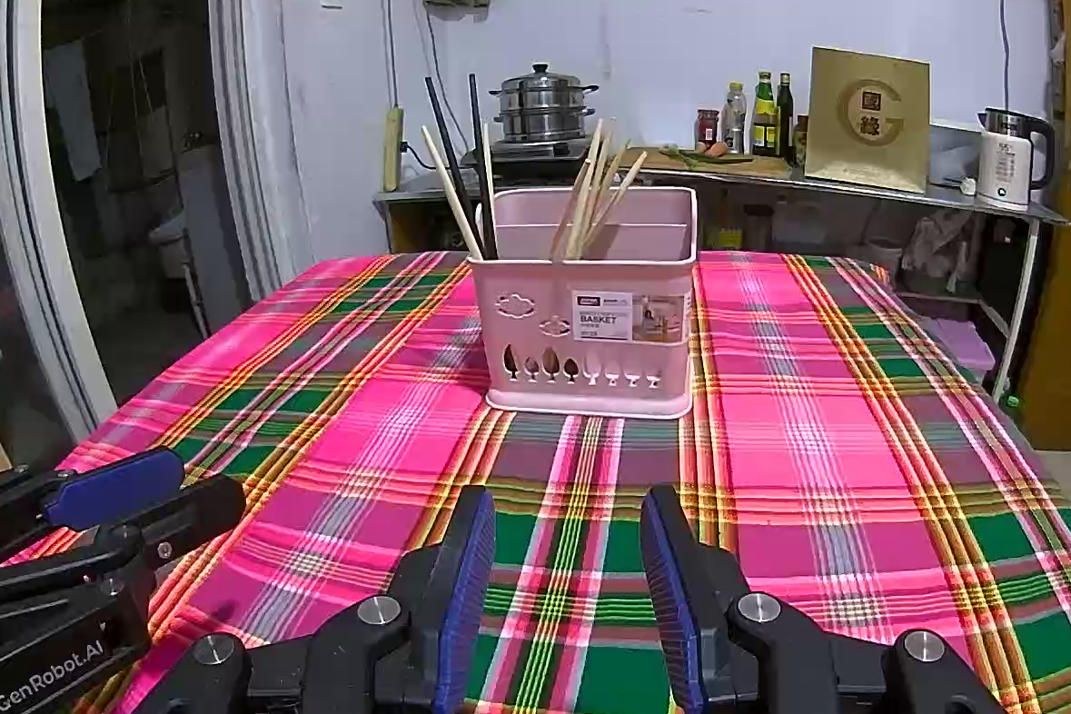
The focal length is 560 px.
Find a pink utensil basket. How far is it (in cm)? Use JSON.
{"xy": [594, 333], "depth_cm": 36.1}
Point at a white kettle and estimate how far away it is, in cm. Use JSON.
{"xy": [1003, 182], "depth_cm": 95.5}
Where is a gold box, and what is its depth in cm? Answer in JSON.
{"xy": [867, 104], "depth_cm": 101.1}
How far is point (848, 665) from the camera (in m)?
0.066
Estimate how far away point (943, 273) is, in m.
1.362
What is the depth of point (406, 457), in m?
0.350
